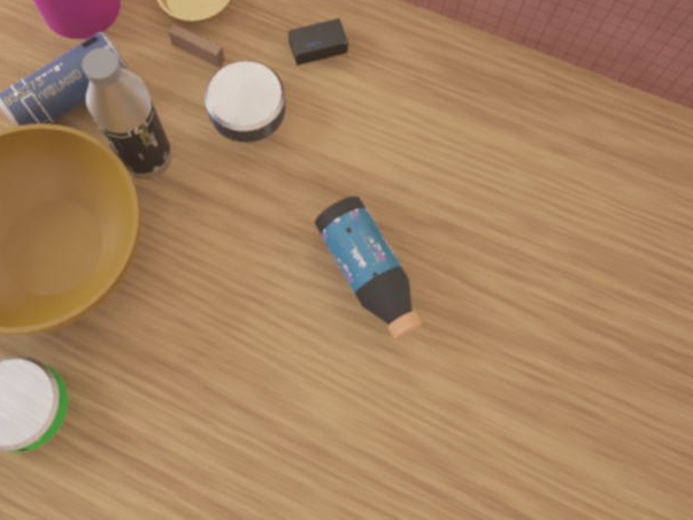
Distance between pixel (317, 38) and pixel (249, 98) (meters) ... 0.111
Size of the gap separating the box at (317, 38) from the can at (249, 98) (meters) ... 0.035
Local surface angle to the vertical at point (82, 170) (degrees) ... 44
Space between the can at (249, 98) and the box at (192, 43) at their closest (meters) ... 0.020
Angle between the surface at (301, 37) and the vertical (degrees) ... 90
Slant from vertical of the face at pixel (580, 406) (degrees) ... 90
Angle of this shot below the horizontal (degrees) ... 72
